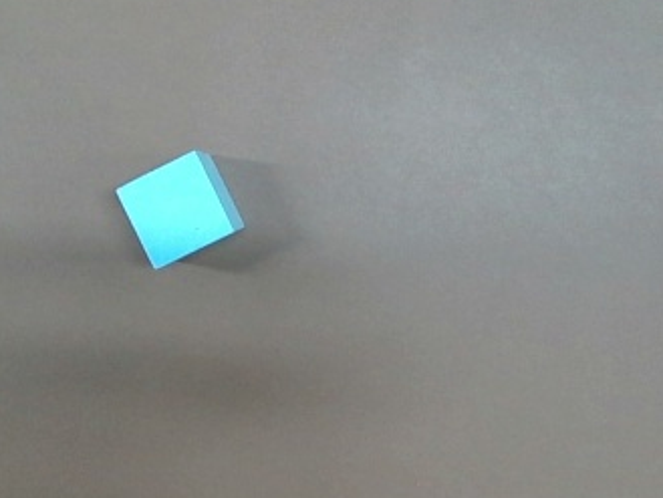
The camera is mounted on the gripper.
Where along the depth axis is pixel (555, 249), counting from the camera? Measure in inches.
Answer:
22in
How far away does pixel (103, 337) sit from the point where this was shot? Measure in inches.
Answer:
23in
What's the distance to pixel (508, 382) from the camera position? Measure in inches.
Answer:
22in
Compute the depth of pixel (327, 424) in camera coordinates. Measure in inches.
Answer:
23in
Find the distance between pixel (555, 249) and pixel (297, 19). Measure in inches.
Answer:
10in
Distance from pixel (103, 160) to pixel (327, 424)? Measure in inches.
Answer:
10in
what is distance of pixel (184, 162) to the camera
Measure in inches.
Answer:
20in
